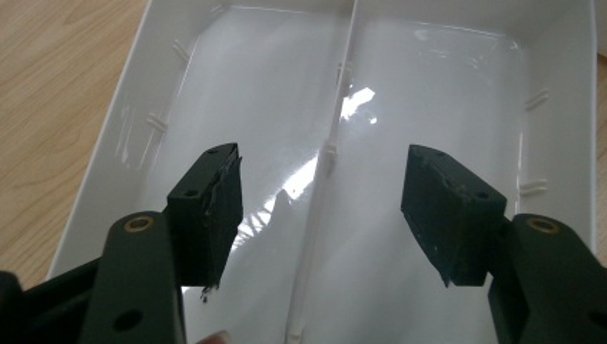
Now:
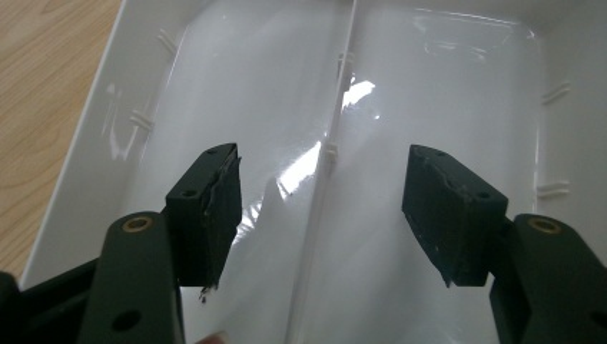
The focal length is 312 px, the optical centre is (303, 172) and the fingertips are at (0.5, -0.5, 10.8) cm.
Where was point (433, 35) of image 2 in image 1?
[426, 45]
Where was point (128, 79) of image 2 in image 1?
[145, 86]
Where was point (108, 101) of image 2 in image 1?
[127, 106]
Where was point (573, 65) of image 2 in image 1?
[551, 74]
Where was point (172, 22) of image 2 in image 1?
[186, 32]
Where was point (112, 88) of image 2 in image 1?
[131, 94]
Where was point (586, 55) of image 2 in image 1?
[562, 65]
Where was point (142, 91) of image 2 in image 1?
[157, 95]
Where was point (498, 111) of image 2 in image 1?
[486, 115]
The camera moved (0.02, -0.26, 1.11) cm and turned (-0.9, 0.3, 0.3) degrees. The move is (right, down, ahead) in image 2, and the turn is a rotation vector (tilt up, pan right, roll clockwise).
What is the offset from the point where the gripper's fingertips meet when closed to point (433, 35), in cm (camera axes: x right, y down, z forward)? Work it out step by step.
In image 1: (426, 45)
Lens distortion: small, but the point shifts too little to triangulate reliably
Estimated depth ≈ 14.0 cm
Right of the camera = (x − centre x) × depth / focal length = (433 − 303) × 14.0 / 312 = 5.8 cm
Down from the camera = (y − centre y) × depth / focal length = (35 − 172) × 14.0 / 312 = -6.1 cm
Offset = (right, down, depth) − fingertips = (5.8, -6.1, 14.0) − (0.5, -0.5, 10.8) = (5.3, -5.6, 3.2) cm
Would the fingertips close on that exact spot? no
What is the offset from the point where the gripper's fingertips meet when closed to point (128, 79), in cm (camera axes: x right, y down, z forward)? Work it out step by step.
In image 1: (145, 86)
Lens distortion: small
With the camera's turn undone = (145, 86) rotated by (0.9, -0.3, -0.3) degrees = (142, 81)
Parallax in x = 142 − 128 = 14 px
Pixels from centre = 142 − 303 = -161 px
Depth = (focal length × move right − pixels from centre × move ahead) / parallax = (312 × 0.02 − (-161) × 1.11) / 14 = (6.24 − (-178.71)) / 14 = 184.95 / 14 = 13.2 cm
Right of the camera = (x − centre x) × depth / focal length = (128 − 303) × 13.2 / 312 = -7.4 cm
Down from the camera = (y − centre y) × depth / focal length = (79 − 172) × 13.2 / 312 = -3.9 cm
Offset = (right, down, depth) − fingertips = (-7.4, -3.9, 13.2) − (0.5, -0.5, 10.8) = (-7.9, -3.4, 2.4) cm
Would the fingertips close on that exact spot? no
